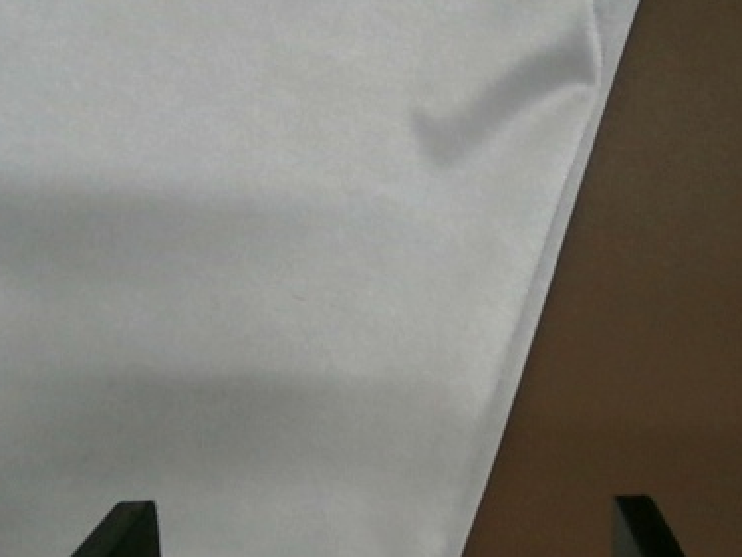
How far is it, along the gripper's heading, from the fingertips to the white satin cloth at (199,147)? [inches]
4.2 in

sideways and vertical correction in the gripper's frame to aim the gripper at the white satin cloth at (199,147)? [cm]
Left: 7.0 cm, up: 7.6 cm

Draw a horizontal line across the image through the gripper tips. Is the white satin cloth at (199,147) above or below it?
Above

